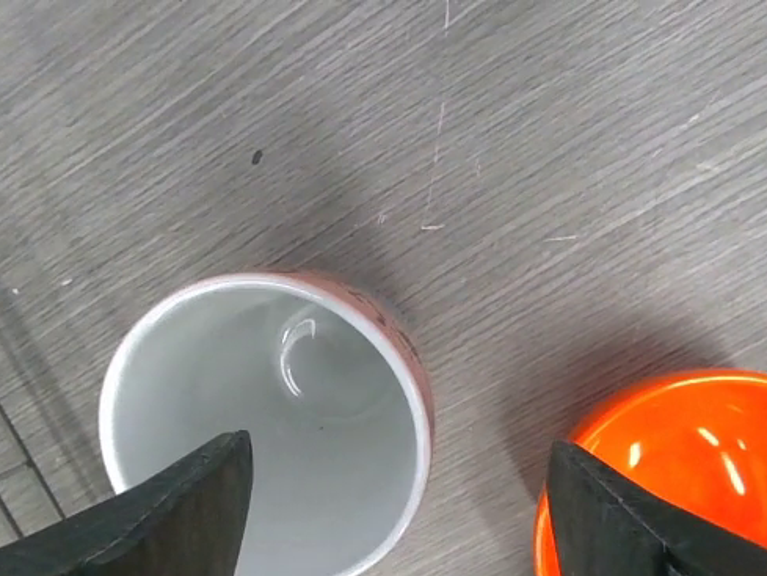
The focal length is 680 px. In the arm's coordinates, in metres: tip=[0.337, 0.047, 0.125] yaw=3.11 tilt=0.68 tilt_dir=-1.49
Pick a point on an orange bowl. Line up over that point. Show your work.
Orange bowl: pixel (739, 446)
Going straight down, the gripper lands at: (428, 361)
Gap right in the picture: about 0.113 m
Gap up in the picture: about -0.025 m
Picture right, in the arm's axes = (cos(yaw), sin(yaw)) = (cos(3.11), sin(3.11)) = (-1.000, 0.032)
Picture up, in the arm's axes = (-sin(yaw), cos(yaw)) = (-0.032, -1.000)
Move = gap right * picture right + gap up * picture up = 0.113 * (-1.000, 0.032) + (-0.025) * (-0.032, -1.000) = (-0.112, 0.029) m
Goal = tip + move = (0.337, 0.047) + (-0.112, 0.029) = (0.225, 0.076) m
Length of the move = sqrt((-0.112)^2 + 0.029^2) = 0.116 m
Lined up already (within 0.02 m)? 0.116 >= 0.02, so no
